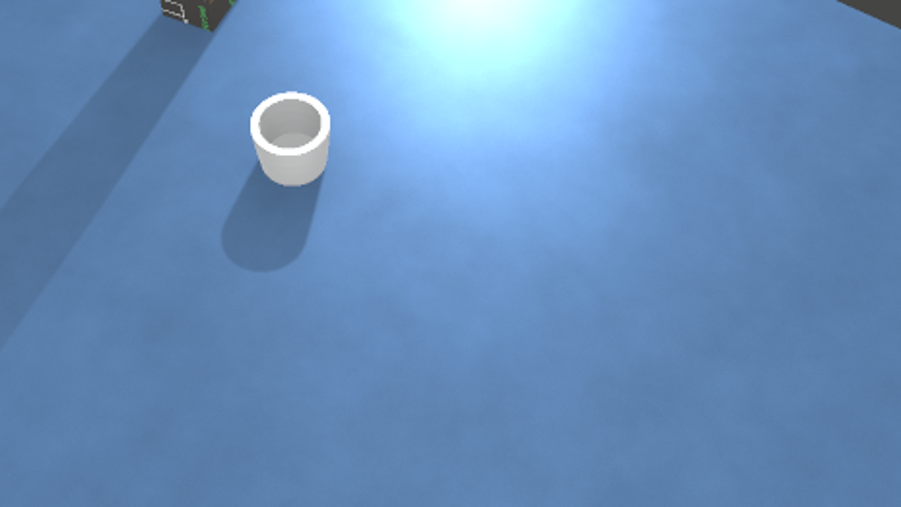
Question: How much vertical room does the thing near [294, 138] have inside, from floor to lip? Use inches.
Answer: 1.0 inches

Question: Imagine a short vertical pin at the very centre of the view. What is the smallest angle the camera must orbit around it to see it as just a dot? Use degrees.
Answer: 32 degrees

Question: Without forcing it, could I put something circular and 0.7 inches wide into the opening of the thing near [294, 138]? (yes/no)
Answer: yes

